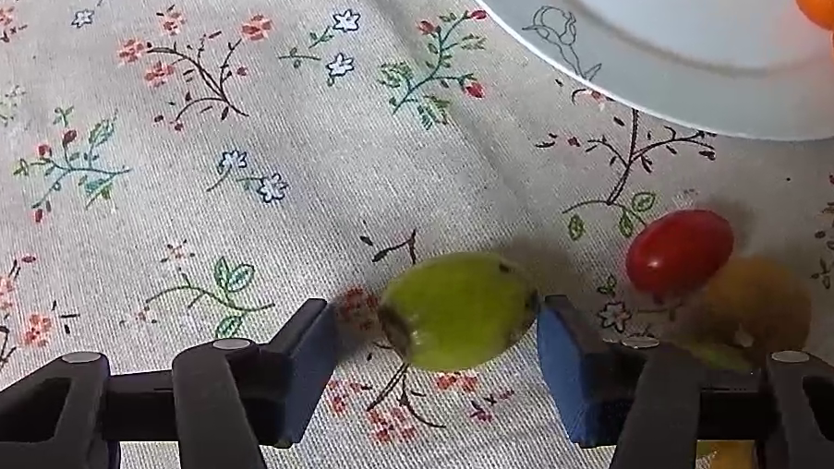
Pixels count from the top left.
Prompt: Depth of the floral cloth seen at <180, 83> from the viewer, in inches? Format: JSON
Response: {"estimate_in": 8.3}

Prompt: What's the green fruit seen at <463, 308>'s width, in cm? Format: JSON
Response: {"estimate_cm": 3.4}

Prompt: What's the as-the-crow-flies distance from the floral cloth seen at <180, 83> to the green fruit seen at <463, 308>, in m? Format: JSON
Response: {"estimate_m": 0.122}

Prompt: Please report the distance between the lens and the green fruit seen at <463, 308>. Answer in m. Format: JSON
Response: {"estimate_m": 0.149}

